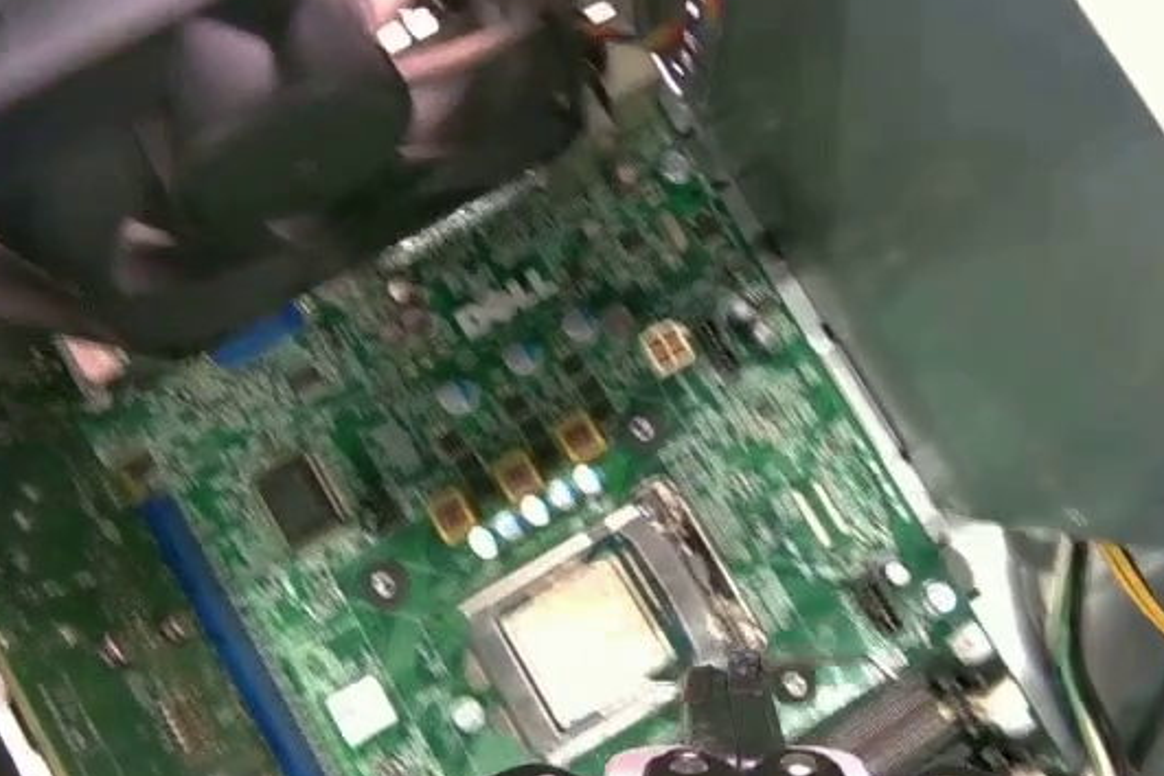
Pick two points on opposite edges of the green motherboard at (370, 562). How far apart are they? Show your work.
Actual size ~ 18.2 cm
Endpoints: (23, 706), (829, 372)
Size in pixels = sqrt((829 - 23)**2 + (706 - 372)**2) = 872 px
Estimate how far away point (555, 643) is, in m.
0.21
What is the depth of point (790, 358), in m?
0.23
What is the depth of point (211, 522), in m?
0.22
